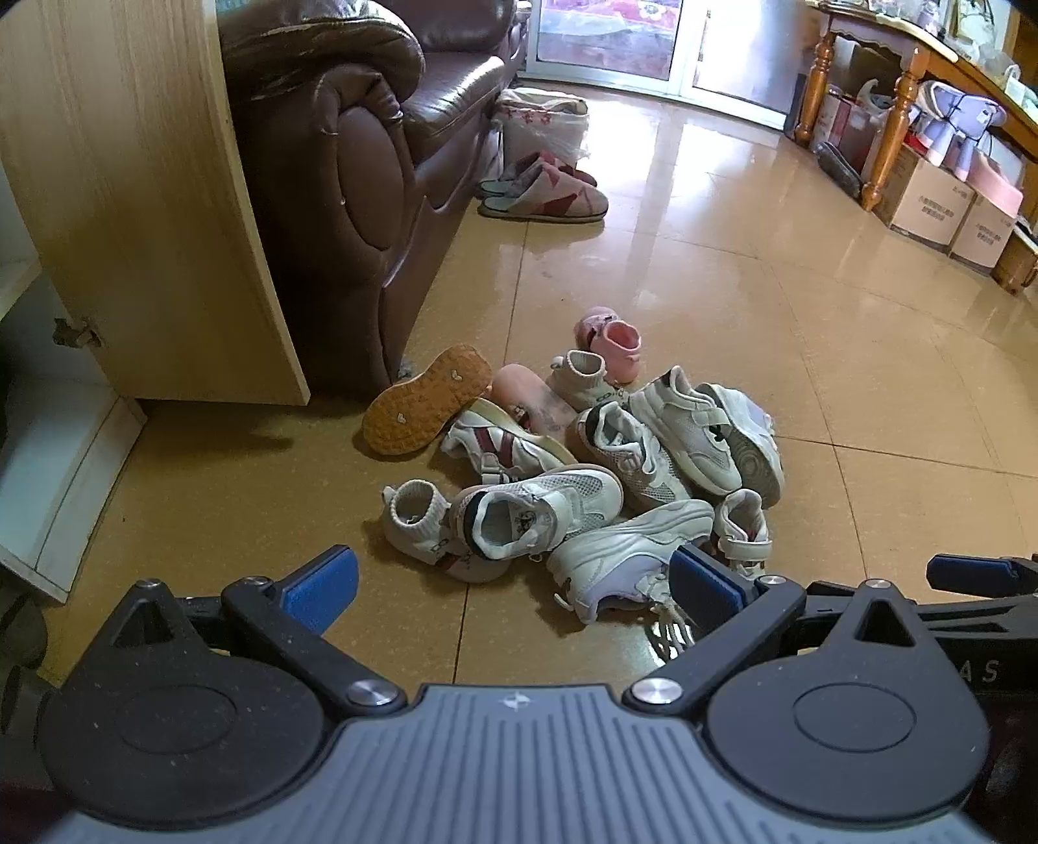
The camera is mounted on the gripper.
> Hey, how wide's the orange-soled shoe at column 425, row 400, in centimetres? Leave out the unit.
6.8
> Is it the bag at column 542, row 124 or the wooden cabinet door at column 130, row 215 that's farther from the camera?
bag
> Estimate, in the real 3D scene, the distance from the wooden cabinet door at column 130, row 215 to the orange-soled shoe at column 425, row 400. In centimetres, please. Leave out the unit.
36.5
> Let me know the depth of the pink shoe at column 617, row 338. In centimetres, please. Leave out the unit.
61.9
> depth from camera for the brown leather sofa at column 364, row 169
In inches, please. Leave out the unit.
14.9
